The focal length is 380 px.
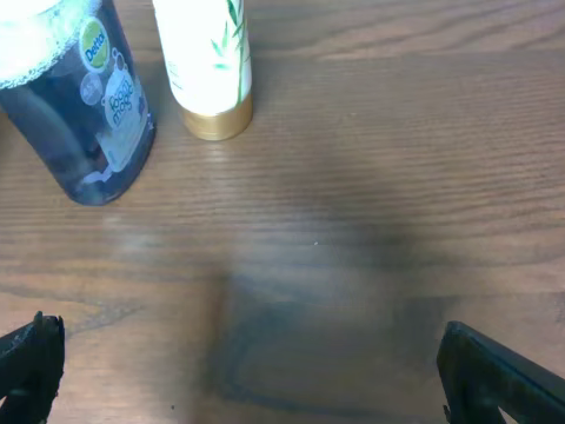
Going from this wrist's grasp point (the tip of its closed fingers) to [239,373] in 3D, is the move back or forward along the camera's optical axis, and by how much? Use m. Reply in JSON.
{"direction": "forward", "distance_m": 0.078}

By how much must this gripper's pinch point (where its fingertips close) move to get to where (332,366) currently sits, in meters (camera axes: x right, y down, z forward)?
(0.031, 0.036, 0.081)

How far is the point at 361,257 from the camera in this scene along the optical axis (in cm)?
20.3

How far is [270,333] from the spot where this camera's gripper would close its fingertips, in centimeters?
9.0

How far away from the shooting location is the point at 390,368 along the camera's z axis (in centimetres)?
17.7

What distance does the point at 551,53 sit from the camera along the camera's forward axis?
0.286 metres

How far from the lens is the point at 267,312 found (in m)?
0.187

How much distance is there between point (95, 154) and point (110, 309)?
3.09 inches

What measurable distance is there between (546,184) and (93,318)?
0.257 m

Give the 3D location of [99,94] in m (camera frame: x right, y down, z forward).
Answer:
(-0.086, -0.055, 0.172)

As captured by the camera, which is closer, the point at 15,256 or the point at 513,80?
the point at 15,256

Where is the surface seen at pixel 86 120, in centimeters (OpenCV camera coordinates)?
(-9.2, -4.3, 17.2)

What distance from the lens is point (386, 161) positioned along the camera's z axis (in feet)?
0.769

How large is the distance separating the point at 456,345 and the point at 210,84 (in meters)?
0.169

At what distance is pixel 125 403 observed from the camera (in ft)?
0.538

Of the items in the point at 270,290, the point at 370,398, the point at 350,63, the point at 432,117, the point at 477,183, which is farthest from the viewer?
the point at 350,63

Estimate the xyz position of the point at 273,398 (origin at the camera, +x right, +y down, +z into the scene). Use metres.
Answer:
(-0.004, 0.082, 0.168)

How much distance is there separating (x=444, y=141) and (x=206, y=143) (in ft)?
0.483

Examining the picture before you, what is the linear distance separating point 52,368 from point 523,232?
0.223 meters

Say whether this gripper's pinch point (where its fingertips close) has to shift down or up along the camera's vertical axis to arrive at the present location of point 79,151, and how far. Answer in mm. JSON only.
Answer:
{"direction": "up", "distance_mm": 64}

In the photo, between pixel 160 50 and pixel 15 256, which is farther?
pixel 160 50

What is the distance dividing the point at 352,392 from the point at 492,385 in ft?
0.339

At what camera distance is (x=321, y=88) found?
265mm

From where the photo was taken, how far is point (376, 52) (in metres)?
0.285

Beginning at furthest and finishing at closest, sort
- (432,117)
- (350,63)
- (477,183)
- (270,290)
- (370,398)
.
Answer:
(350,63) → (432,117) → (477,183) → (270,290) → (370,398)

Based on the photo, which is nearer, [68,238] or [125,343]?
[125,343]

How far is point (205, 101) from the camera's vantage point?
8.33 inches
